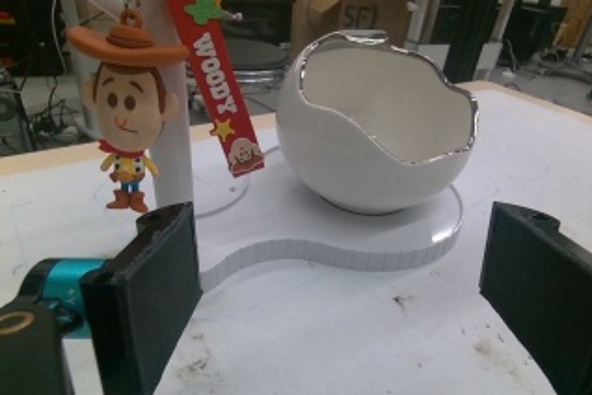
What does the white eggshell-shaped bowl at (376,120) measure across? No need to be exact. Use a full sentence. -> The breadth of the white eggshell-shaped bowl at (376,120) is about 13 cm.
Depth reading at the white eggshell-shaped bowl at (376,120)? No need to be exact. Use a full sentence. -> The image puts the white eggshell-shaped bowl at (376,120) at a depth of 33 cm.
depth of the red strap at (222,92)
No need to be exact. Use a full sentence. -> From the lens, the red strap at (222,92) is about 17 cm away.
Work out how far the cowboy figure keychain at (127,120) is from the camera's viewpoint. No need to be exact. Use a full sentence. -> From where the picture was taken, the cowboy figure keychain at (127,120) is about 15 cm away.
